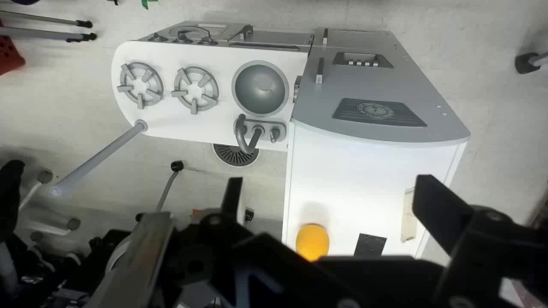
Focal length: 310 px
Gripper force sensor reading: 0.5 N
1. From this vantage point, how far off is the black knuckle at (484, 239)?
Approximately 96 millimeters
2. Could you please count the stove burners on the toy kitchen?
There are two stove burners.
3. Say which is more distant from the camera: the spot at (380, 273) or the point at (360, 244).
The point at (360, 244)
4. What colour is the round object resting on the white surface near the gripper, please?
Orange-yellow.
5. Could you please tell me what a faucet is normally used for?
It is used to control the flow of water, usually into a sink.
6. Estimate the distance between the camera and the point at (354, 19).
Approximately 1164 millimeters
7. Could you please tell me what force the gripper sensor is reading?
0.5 N
